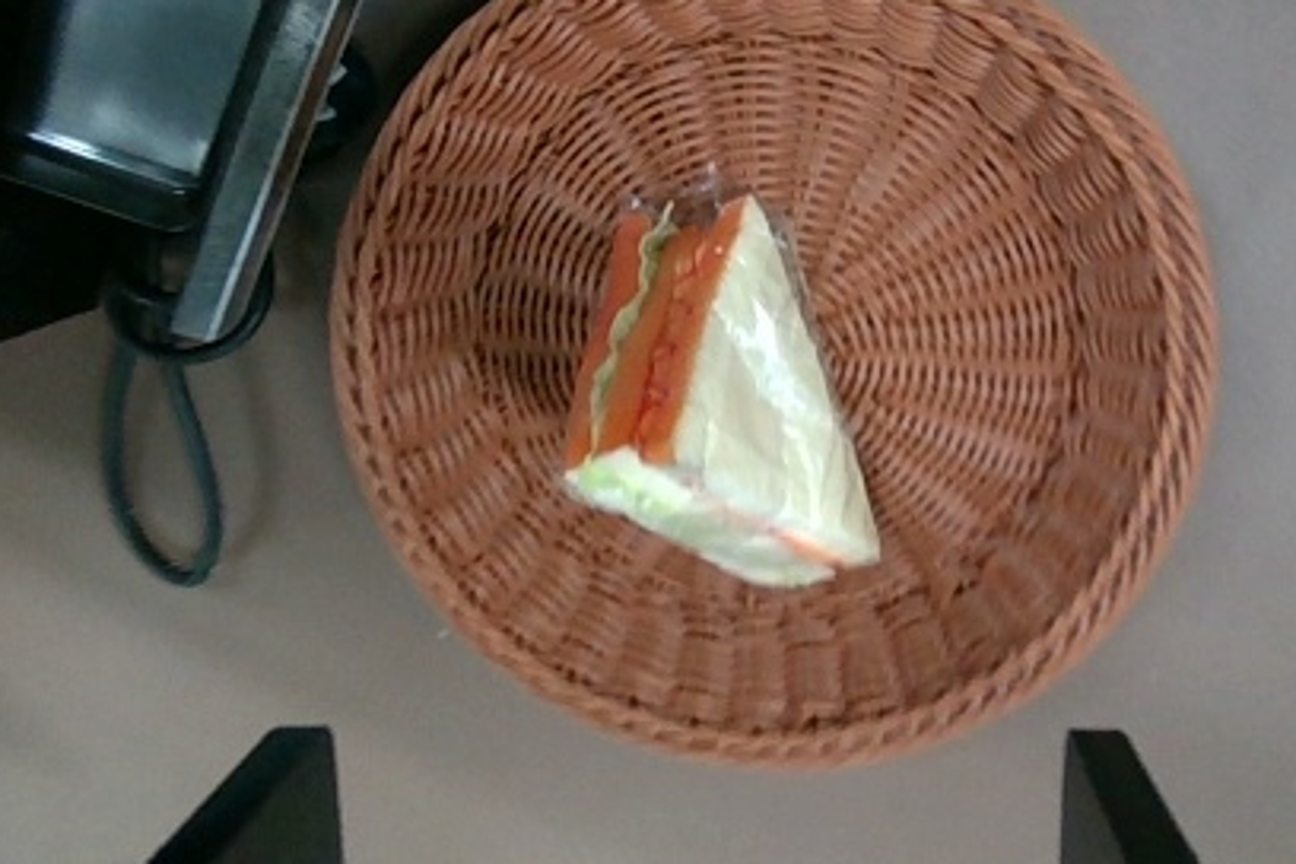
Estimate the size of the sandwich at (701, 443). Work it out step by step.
True span ≈ 13.3 cm
Endpoints: (625, 218), (749, 582)
Apparent span = √((749 − 625)² + (582 − 218)²) = 385 px
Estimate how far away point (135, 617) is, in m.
0.508
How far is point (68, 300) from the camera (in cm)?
43.7
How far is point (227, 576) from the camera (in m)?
0.500
